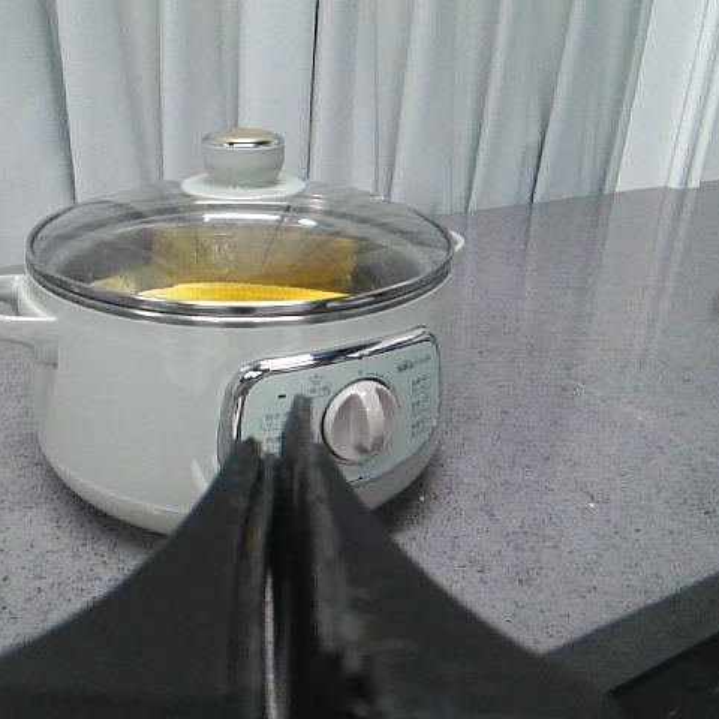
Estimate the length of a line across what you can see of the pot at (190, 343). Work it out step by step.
Physical size ≈ 25.7 cm
Edges: (42, 448), (458, 236)
Apparent size = √((458 - 42)² + (448 - 236)²) = 467 px
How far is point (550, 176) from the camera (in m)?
1.10
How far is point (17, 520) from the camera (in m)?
0.40
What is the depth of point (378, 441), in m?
0.34
